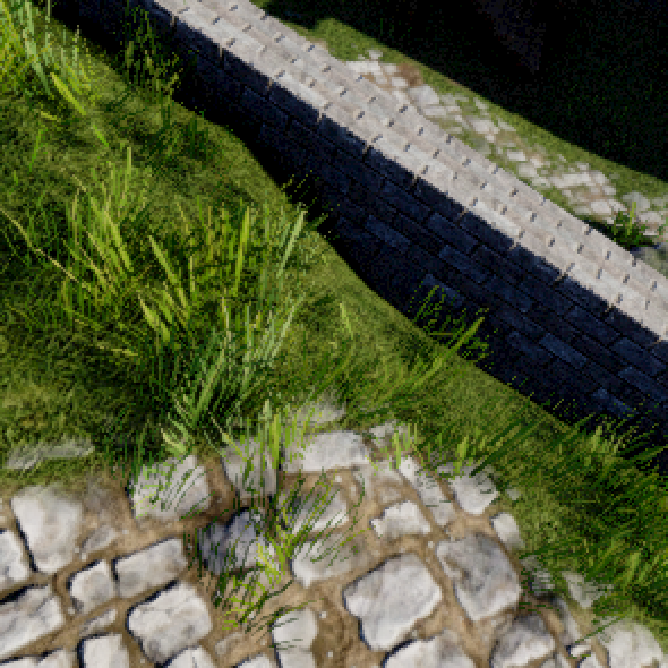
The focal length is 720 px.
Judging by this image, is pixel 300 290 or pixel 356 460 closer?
pixel 356 460

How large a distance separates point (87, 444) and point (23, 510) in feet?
1.13

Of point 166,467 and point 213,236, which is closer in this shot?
point 166,467

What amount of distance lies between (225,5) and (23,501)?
3410 mm

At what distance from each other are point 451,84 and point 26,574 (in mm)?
10669

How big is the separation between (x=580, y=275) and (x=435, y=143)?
129 centimetres

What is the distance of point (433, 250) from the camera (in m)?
4.98

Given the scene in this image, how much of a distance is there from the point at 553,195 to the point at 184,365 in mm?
9220

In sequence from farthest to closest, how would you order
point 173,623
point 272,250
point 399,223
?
point 399,223, point 272,250, point 173,623

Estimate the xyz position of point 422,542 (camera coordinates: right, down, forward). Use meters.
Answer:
(0.43, 0.99, 3.47)

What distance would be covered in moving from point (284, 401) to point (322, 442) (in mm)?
286

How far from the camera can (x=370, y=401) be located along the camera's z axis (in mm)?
3928

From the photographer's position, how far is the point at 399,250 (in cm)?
517

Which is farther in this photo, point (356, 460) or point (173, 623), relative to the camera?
point (356, 460)

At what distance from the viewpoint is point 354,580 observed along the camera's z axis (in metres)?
3.26

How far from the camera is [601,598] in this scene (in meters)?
3.46

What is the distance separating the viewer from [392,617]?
3.21m

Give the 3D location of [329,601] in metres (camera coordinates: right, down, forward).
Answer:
(-0.01, 1.14, 3.18)

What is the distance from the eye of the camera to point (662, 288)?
15.3 feet

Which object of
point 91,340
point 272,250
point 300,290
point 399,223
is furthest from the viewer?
point 399,223

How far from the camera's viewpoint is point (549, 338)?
5.01 metres

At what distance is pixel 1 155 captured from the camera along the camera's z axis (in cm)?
383

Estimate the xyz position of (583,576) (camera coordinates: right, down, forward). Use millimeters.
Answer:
(1294, 1246, 3693)
